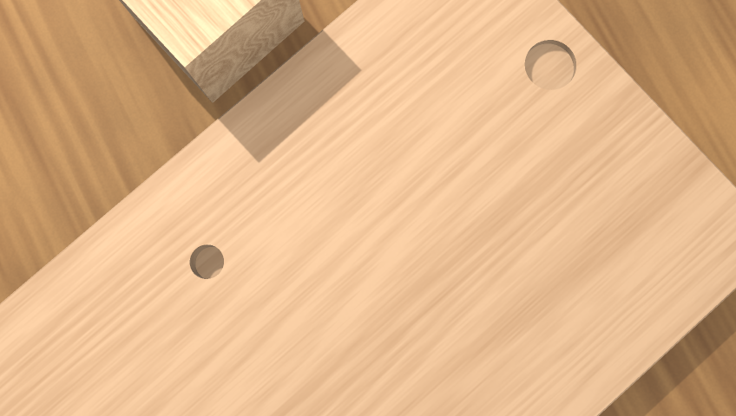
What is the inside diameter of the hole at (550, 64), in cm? ~1.6 centimetres
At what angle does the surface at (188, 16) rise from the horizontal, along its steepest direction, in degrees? ~0 degrees
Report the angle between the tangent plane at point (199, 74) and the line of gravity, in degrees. ~0 degrees
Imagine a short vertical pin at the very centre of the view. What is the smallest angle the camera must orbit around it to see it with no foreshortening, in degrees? ~83 degrees
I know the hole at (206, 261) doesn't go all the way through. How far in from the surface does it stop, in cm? ~0.8 centimetres
